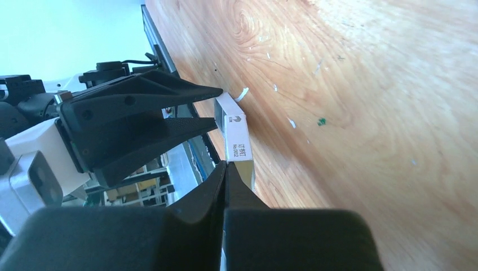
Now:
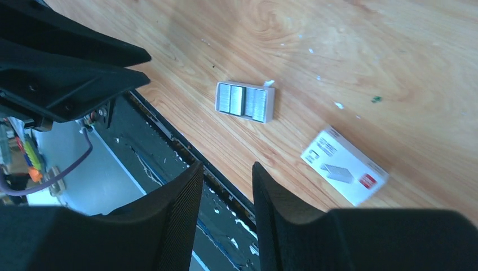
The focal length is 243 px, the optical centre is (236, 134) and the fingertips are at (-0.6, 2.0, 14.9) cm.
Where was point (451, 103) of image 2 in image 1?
[397, 142]
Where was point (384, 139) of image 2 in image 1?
[332, 176]
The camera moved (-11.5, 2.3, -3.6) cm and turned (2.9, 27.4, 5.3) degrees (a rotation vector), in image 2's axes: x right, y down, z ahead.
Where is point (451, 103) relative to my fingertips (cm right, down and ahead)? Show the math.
Match in image 1: (397, 142)
Lens distortion: small
Corrected for the turn = (397, 142) rotated by (-2.9, -27.4, -5.3) degrees = (263, 145)
Disparity in x = 263 − 451 = -188 px
Pixels from centre = 263 − 236 = 27 px
Depth = (focal length × move right − pixels from centre × move ahead) / disparity = (243 × (-11.5) − 27 × (-3.6)) / (-188) = (-2794.5 − (-97.2)) / (-188) = -2697.3 / (-188) = 14.3 cm
Right of the camera = (x − centre x) × depth / focal length = (451 − 236) × 14.3 / 243 = 12.7 cm
Down from the camera = (y − centre y) × depth / focal length = (103 − 134) × 14.3 / 243 = -1.8 cm
Offset = (right, down, depth) − fingertips = (12.7, -1.8, 14.3) − (-0.6, 2.0, 14.9) = (13.3, -3.8, -0.6) cm
Between the fingers? no
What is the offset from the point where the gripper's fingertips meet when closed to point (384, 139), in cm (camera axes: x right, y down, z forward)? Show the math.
Match in image 1: (332, 176)
Lens distortion: small
Corrected for the turn = (332, 176) rotated by (-2.9, -27.4, -5.3) degrees = (215, 182)
Disparity in x = 215 − 384 = -169 px
Pixels from centre = 215 − 236 = -21 px
Depth = (focal length × move right − pixels from centre × move ahead) / disparity = (243 × (-11.5) − (-21) × (-3.6)) / (-169) = (-2794.5 − 75.6) / (-169) = -2870.1 / (-169) = 17.0 cm
Right of the camera = (x − centre x) × depth / focal length = (384 − 236) × 17.0 / 243 = 10.4 cm
Down from the camera = (y − centre y) × depth / focal length = (139 − 134) × 17.0 / 243 = 0.3 cm
Offset = (right, down, depth) − fingertips = (10.4, 0.3, 17.0) − (-0.6, 2.0, 14.9) = (11.0, -1.7, 2.1) cm
Between the fingers? no
